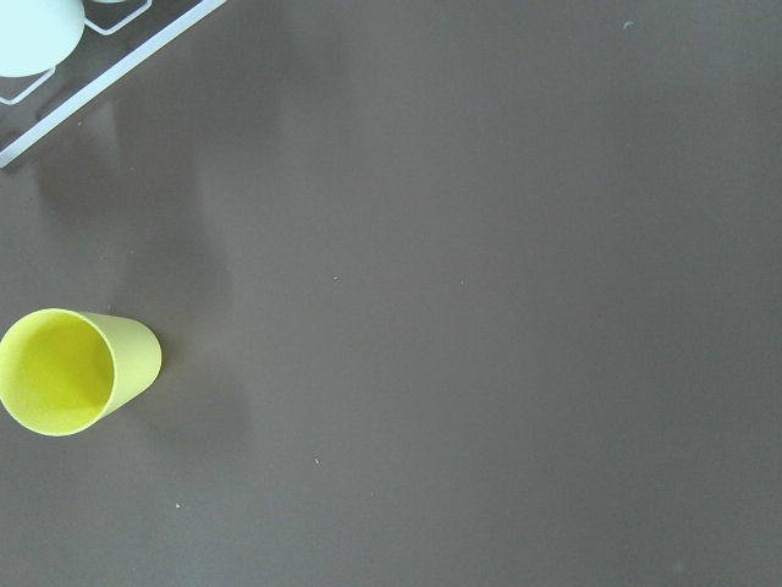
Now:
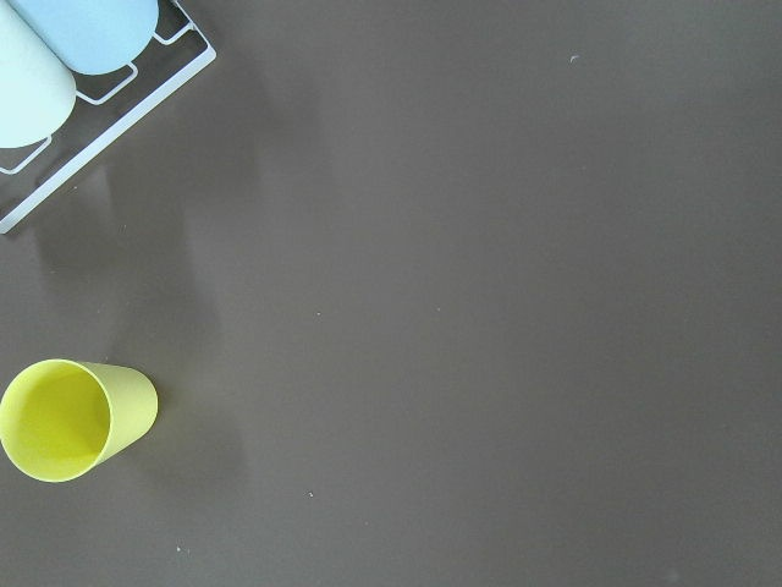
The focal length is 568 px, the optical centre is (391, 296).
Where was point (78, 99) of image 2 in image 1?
[87, 28]
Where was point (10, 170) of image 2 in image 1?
[9, 100]
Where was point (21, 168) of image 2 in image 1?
[21, 99]
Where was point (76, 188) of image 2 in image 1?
[80, 125]
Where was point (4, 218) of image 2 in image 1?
[2, 151]
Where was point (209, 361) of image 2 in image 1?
[217, 318]
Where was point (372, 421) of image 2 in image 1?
[383, 390]
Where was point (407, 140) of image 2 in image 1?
[439, 96]
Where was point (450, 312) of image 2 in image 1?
[472, 283]
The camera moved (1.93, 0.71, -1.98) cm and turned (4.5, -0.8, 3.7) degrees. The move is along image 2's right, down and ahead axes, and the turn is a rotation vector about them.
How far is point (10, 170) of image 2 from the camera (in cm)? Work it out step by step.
Match in image 1: (9, 100)
Lens distortion: small
Corrected for the turn = (9, 100) rotated by (-4.5, 0.8, -3.7) degrees = (18, 174)
Disparity in x = 18 − 10 = 8 px, too small to triangulate
Depth ≈ 44.7 cm
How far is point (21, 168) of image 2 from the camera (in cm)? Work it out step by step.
Match in image 1: (21, 99)
Lens distortion: small
Corrected for the turn = (21, 99) rotated by (-4.5, 0.8, -3.7) degrees = (30, 172)
Disparity in x = 30 − 21 = 9 px, too small to triangulate
Depth ≈ 44.7 cm
